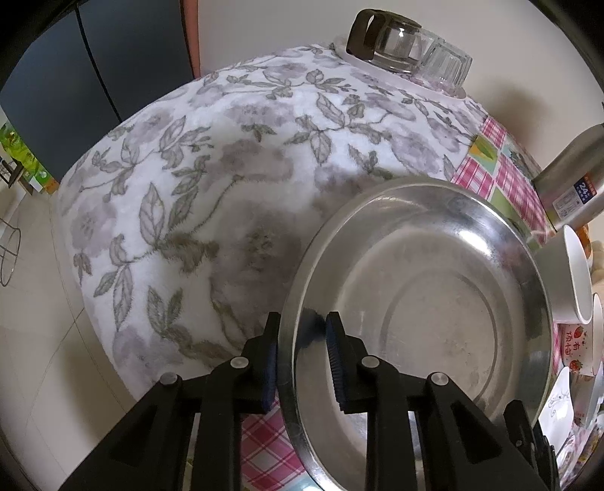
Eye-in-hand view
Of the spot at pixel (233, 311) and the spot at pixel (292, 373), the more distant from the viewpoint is the spot at pixel (233, 311).
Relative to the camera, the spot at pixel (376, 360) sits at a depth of 7.6 cm.
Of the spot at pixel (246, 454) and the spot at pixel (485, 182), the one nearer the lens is the spot at pixel (246, 454).
